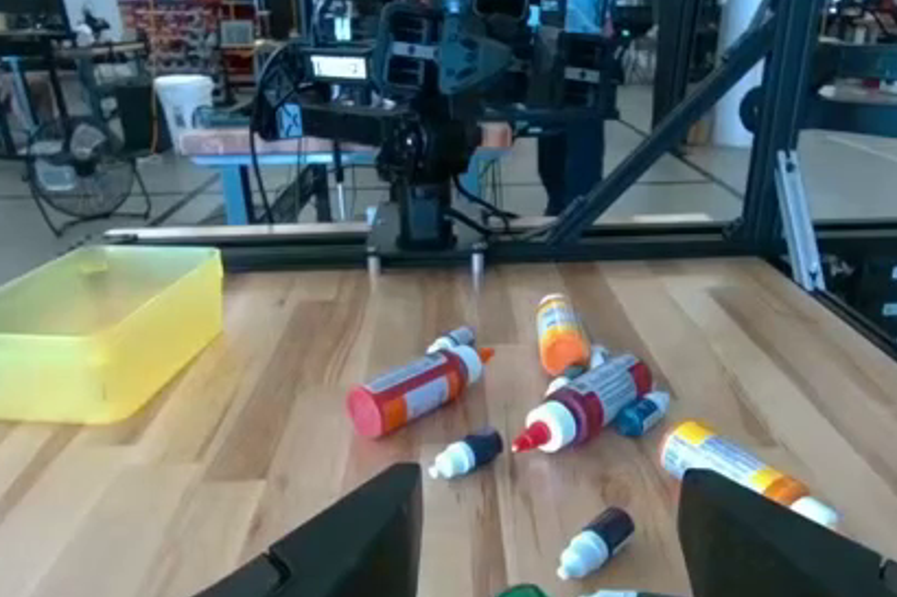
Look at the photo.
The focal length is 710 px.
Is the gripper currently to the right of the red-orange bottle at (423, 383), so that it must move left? yes
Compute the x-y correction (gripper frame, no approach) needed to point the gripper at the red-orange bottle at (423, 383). left by 0.060 m, down by 0.104 m
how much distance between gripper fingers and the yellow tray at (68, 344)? ~0.423 m
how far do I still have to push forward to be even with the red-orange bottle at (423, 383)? ~0.336 m
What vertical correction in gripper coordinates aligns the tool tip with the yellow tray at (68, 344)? down by 0.071 m
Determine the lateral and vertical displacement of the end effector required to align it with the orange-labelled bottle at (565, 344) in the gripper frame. right by 0.037 m, down by 0.096 m
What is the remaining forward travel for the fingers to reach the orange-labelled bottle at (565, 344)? ~0.397 m
